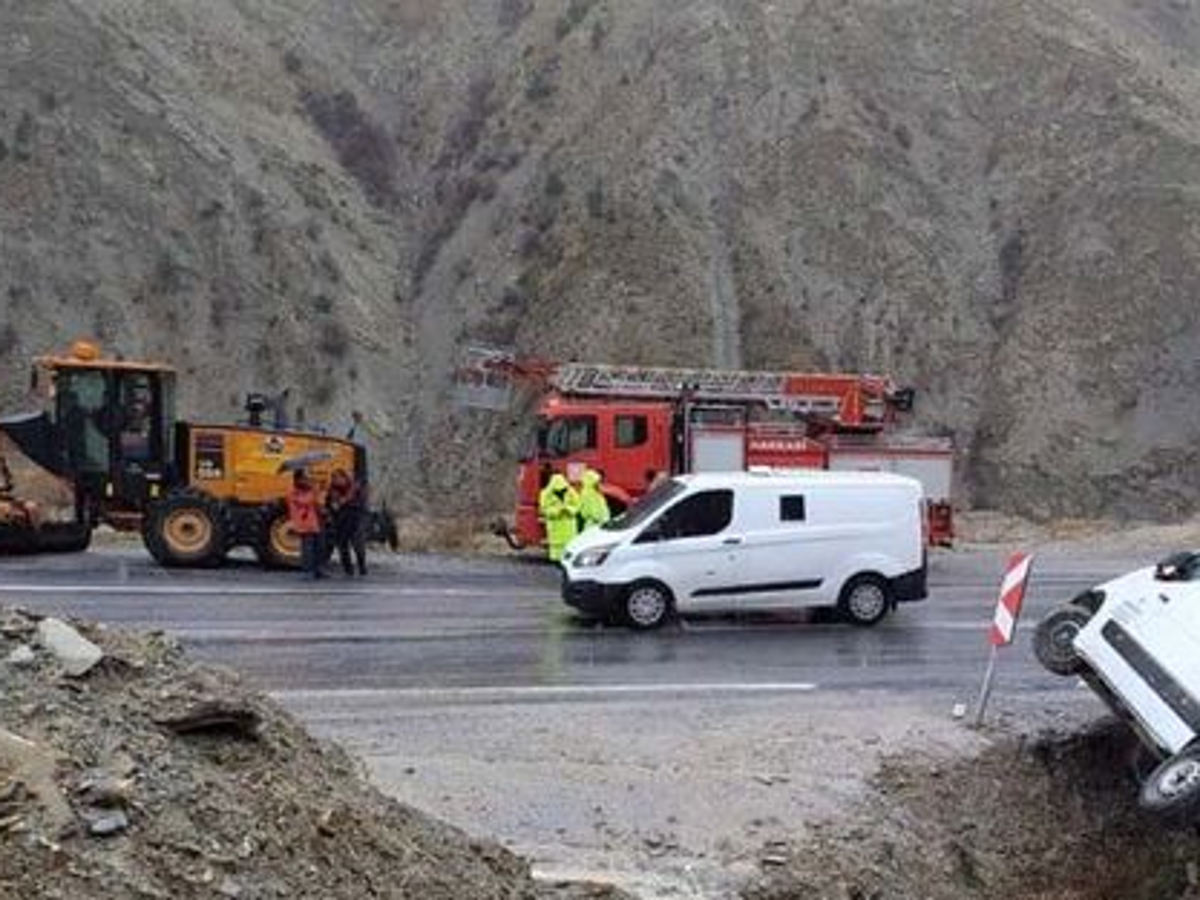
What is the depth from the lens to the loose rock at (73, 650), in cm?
649.6
